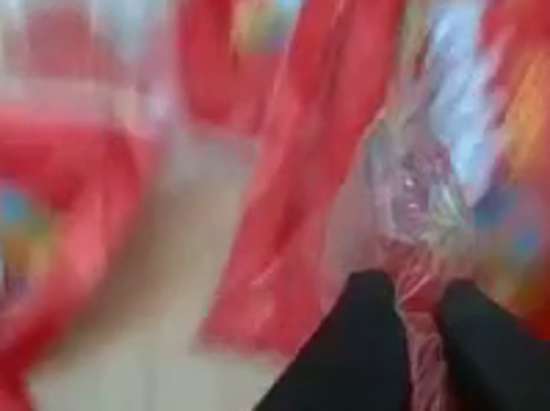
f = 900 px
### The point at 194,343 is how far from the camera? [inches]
5.5 in

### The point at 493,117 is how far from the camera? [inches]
5.3 in

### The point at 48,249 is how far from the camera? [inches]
5.4 in

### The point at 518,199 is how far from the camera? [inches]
5.0 in

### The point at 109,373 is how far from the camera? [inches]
5.4 in

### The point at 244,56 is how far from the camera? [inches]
6.4 in

